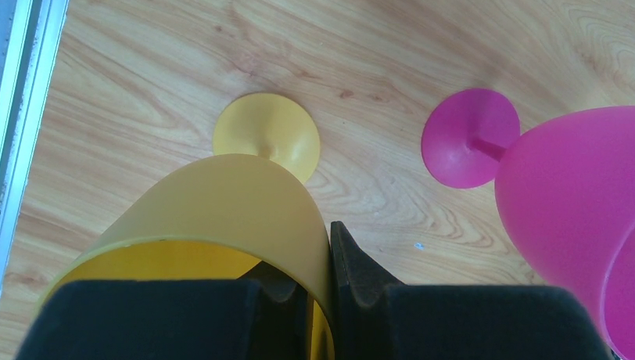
how much behind the spot at x=177, y=217 is the spot at x=590, y=48 -> 0.148m
The spot at x=360, y=229 from the spot at x=177, y=217, distance? -> 0.198m
Depth estimate for the spot at x=213, y=134, please. -> 0.231m
Camera distance of the spot at x=11, y=81? -> 0.235m
What depth would a depth sensor at the camera report for the spot at x=324, y=179? -> 0.250m
Range to the spot at x=59, y=205? -> 0.246m
